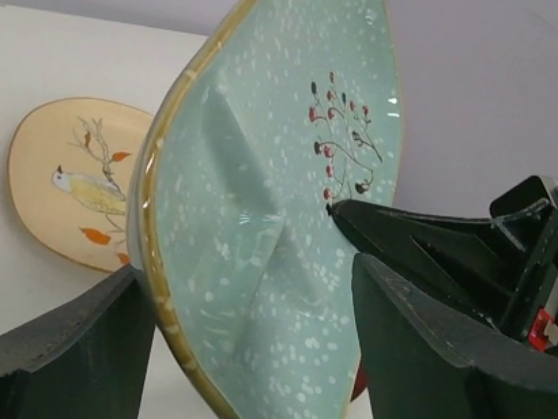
Input: From where the camera stands, is the surface at (117, 376) or the teal dish at pixel (256, 211) closer?
Output: the surface at (117, 376)
Input: Range to the surface at (477, 44)?
Output: 0.674 metres
Input: Which sits further from the lens, the surface at (376, 4) or the surface at (154, 290)?
Output: the surface at (376, 4)
Input: Who's closer to the camera, the surface at (83, 168) or the surface at (490, 132)?
Output: the surface at (83, 168)
Input: How far into the scene is the surface at (270, 14), counting from the camera?
Output: 0.188 metres
Input: Please estimate how far the surface at (117, 376) lies from the teal dish at pixel (256, 211).
Output: 0.078 metres
